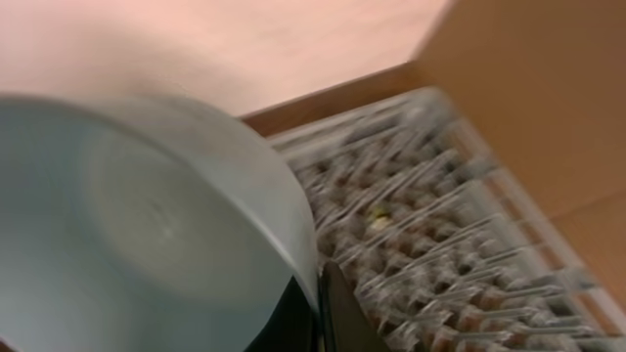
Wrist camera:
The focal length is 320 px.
Query: For the log: distance between the spot at pixel (110, 246) and the spot at pixel (360, 248)? [inches] Just the number.
Result: 13.8
Query: Say the depth of the spot at pixel (603, 318). [inches] Just the number.
Result: 16.3
Query: i need the depth for the spot at pixel (360, 248)
[inches] Just the number.
Result: 17.5
Query: How big is the depth gap between the spot at pixel (270, 63) and the spot at pixel (110, 246)? [inches] Just the number.
Result: 11.8
